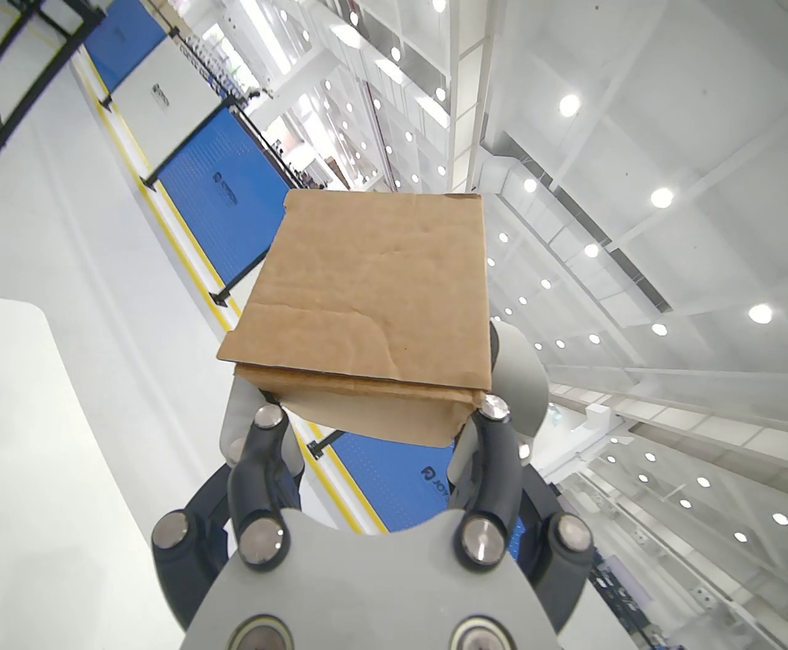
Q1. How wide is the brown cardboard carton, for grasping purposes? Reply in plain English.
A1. 7.7 centimetres wide.

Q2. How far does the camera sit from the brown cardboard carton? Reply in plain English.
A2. Roughly 9.1 centimetres from the viewpoint.

